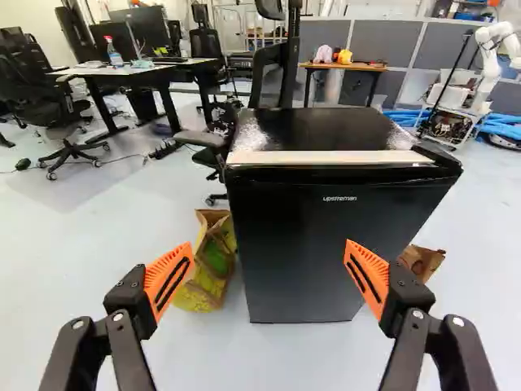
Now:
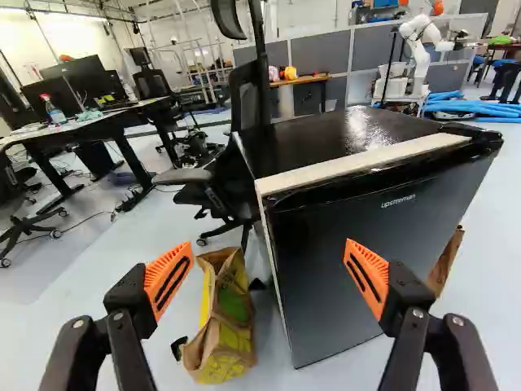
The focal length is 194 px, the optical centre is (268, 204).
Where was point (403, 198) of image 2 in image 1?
[344, 197]
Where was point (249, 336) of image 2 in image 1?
[223, 285]
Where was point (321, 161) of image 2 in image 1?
[289, 150]
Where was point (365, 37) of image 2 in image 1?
[436, 33]
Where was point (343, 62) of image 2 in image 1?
[406, 56]
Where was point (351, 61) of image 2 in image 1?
[415, 57]
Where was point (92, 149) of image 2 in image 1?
[141, 95]
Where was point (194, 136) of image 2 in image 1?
[231, 103]
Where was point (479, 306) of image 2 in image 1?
hidden
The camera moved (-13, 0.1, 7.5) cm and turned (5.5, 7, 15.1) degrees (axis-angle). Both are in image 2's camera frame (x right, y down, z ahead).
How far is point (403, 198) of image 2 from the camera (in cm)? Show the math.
Same point in image 1: (344, 197)
Lens distortion: small
Without the rotation = (344, 197) rotated by (-5.5, -7, -15.1) degrees = (316, 200)
Disparity in x = 316 - 403 = -87 px
Pixels from centre = 316 - 268 = 48 px
Depth = (focal length * move right - pixels from centre * move ahead) / disparity = (194 * (-13) - 48 * 7.5) / (-87) = (-2522 - 360) / (-87) = -2882 / (-87) = 33.1 cm
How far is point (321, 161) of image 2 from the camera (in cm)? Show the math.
Same point in image 1: (289, 150)
Lens distortion: small
Without the rotation = (289, 150) rotated by (-5.5, -7, -15.1) degrees = (253, 169)
Disparity in x = 253 - 321 = -68 px
Pixels from centre = 253 - 268 = -15 px
Depth = (focal length * move right - pixels from centre * move ahead) / disparity = (194 * (-13) - (-15) * 7.5) / (-68) = (-2522 - (-112.5)) / (-68) = -2409.5 / (-68) = 35.4 cm
